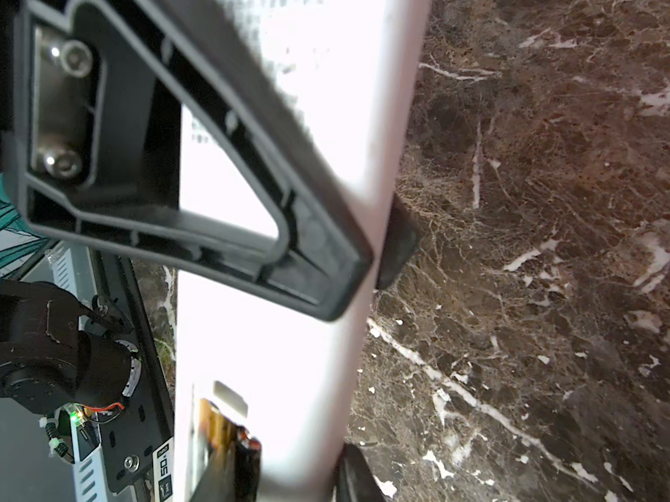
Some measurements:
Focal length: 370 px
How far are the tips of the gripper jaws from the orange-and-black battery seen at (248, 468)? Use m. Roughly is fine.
0.01
